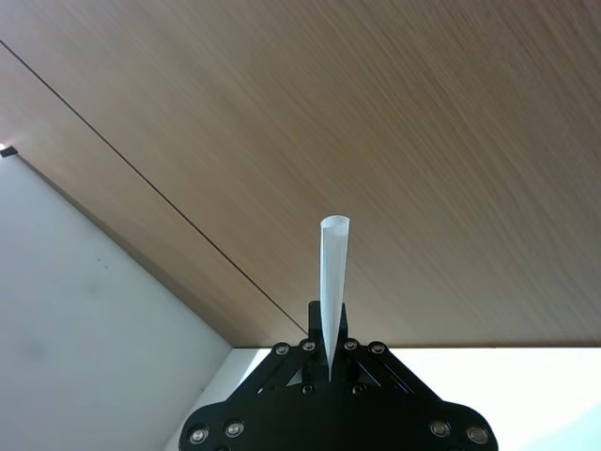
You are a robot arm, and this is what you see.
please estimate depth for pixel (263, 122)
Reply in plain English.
Pixel (263, 122) appears at a camera distance of 35.7 cm.
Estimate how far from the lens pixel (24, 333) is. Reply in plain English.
Relative to the camera, pixel (24, 333) sits at a depth of 69.9 cm.
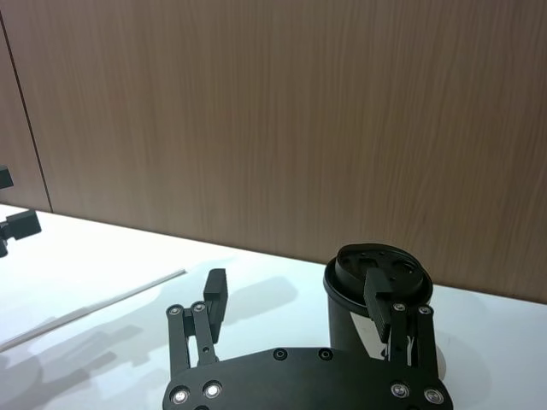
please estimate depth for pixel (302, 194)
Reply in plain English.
Pixel (302, 194) appears at a camera distance of 45.4 cm.
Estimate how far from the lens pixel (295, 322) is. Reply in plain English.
Relative to the camera, pixel (295, 322) sits at a depth of 37.1 cm.
